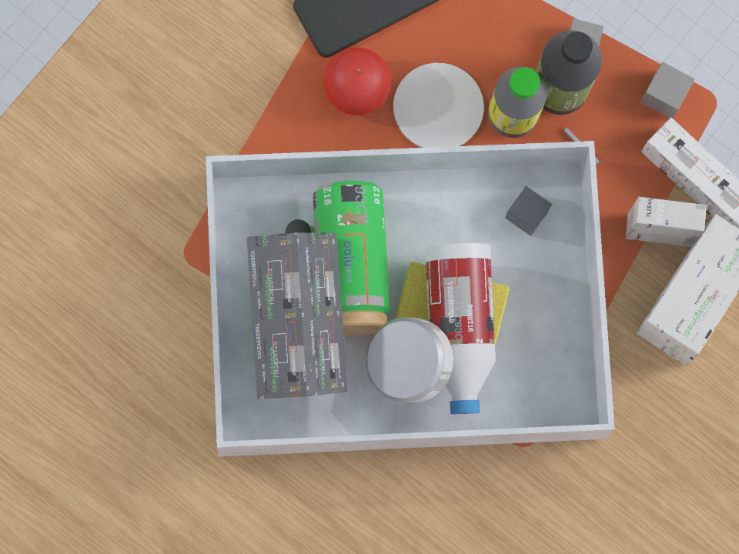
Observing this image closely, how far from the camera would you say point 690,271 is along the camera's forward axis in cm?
247.4

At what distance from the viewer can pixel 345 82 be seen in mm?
2510

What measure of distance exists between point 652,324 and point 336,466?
355mm

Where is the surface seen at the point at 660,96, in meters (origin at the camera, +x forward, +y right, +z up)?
(2.546, 0.306, 0.190)

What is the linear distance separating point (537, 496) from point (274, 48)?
0.552 metres

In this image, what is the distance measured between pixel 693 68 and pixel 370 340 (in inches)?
47.29

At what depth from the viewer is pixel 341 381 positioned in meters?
2.441

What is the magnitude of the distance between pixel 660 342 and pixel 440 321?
238 mm

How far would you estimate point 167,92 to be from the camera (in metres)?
2.566

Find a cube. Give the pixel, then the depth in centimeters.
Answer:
(667, 90), 254.8 centimeters

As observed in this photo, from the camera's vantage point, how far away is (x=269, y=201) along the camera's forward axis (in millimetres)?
2543

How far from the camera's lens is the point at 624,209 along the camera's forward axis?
2.560 metres

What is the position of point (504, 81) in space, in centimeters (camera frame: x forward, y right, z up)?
(248.0, 13.8, 20.1)

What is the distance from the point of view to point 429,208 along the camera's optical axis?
2.549 metres

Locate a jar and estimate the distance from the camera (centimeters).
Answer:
[357,250], 246.3 centimeters

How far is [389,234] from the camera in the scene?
2.542 m
